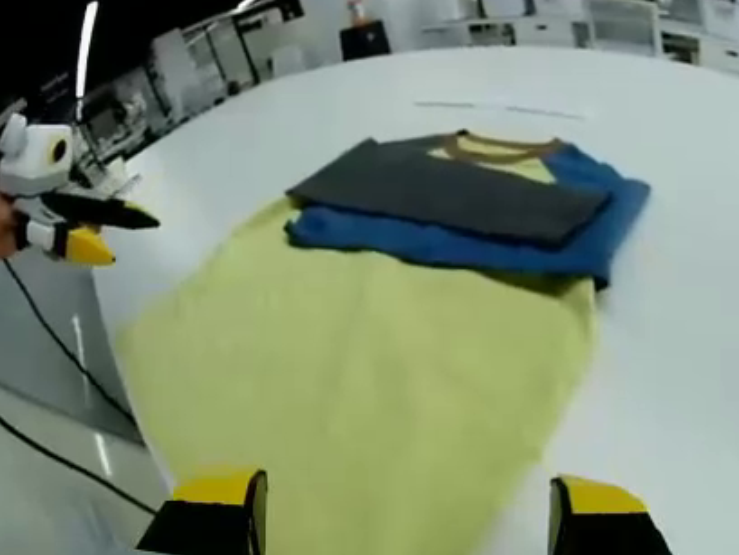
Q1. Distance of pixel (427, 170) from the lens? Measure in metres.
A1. The distance from the camera to pixel (427, 170) is 0.37 m.

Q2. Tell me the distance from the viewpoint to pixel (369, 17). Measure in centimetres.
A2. Along the camera's viewing axis, pixel (369, 17) is 246 cm out.

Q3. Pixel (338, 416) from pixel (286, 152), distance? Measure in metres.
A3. In the real scene, pixel (338, 416) and pixel (286, 152) are separated by 0.49 m, point to point.

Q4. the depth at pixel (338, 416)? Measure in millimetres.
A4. Relative to the camera, pixel (338, 416) sits at a depth of 188 mm.

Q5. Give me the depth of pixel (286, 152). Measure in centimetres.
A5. The distance between the lens and pixel (286, 152) is 58 cm.

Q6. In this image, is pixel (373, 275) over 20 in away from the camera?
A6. No.

